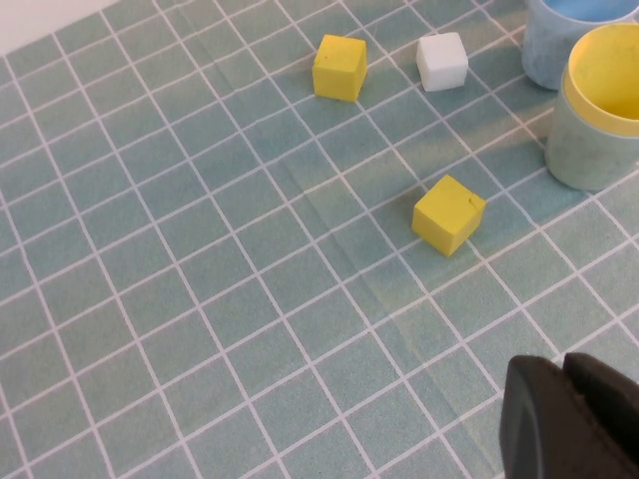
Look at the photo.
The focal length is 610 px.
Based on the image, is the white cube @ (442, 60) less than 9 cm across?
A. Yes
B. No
A. Yes
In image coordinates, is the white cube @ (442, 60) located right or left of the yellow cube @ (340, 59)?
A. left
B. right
B. right
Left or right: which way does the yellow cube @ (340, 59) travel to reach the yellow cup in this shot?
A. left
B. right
B. right
